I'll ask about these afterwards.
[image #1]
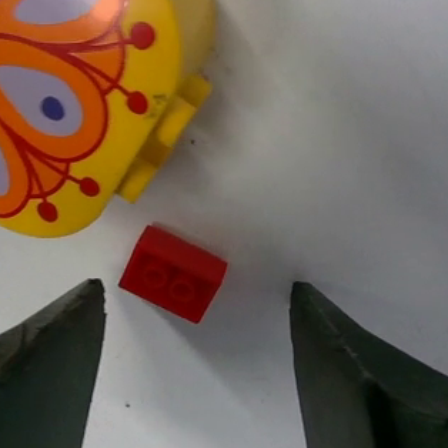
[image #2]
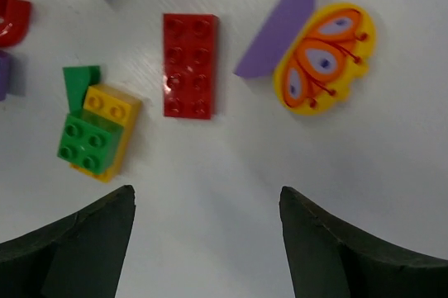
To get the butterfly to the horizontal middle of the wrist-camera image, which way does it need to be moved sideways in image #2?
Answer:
Left
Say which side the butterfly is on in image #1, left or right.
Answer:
Left
